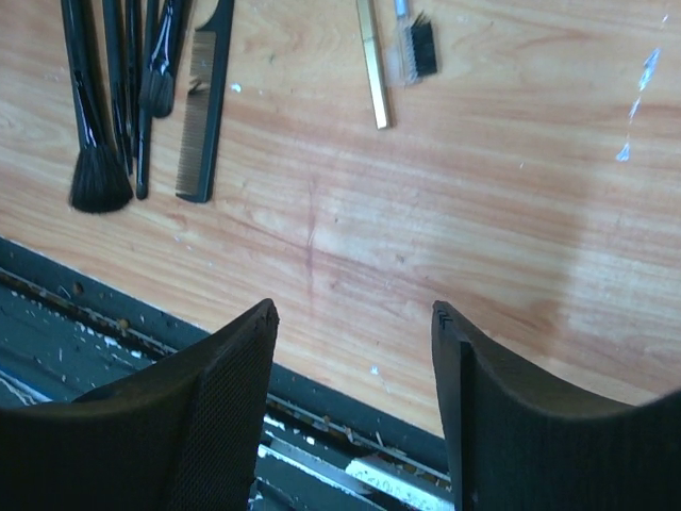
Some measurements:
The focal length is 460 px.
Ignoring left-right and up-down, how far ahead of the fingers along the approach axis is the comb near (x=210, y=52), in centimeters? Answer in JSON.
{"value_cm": 15.7}
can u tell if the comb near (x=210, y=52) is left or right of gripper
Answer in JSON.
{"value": "left"}
